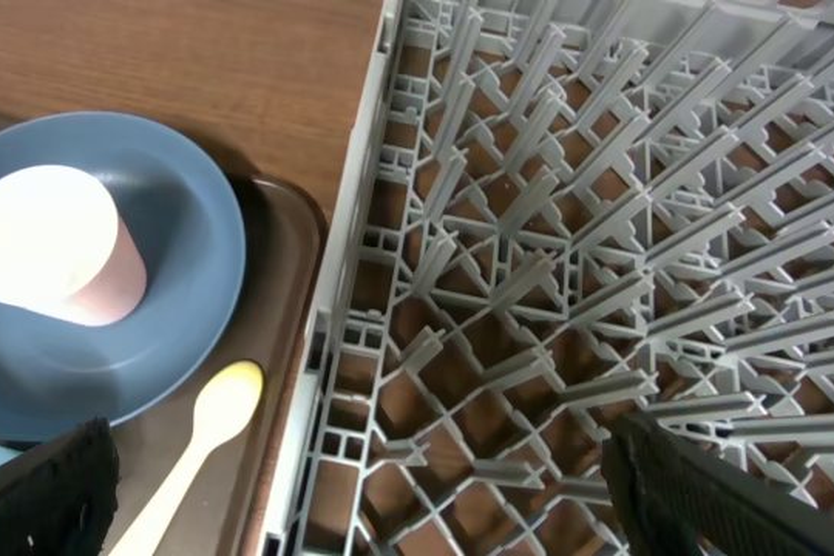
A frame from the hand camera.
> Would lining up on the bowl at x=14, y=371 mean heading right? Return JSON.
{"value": false}
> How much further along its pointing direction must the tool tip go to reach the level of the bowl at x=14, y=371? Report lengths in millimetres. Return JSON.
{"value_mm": 178}
